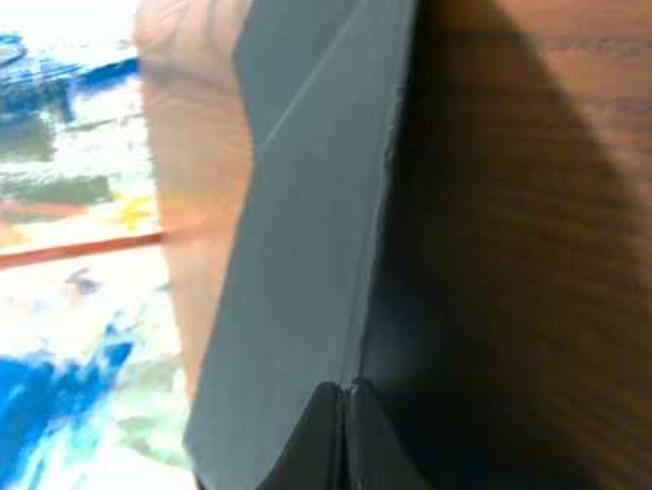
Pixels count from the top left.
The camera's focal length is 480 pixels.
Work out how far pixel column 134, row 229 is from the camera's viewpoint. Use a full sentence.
From where the picture was taken, pixel column 134, row 229 is about 901mm away.
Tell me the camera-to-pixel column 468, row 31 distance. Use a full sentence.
The camera is separated from pixel column 468, row 31 by 130mm.
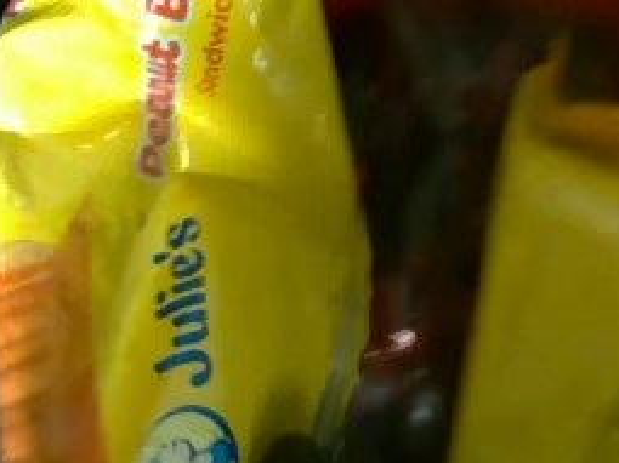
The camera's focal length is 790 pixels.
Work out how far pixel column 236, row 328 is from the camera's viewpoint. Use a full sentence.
From where the picture was taken, pixel column 236, row 328 is about 91mm away.
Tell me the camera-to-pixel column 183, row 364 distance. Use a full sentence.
The camera is separated from pixel column 183, row 364 by 89mm.
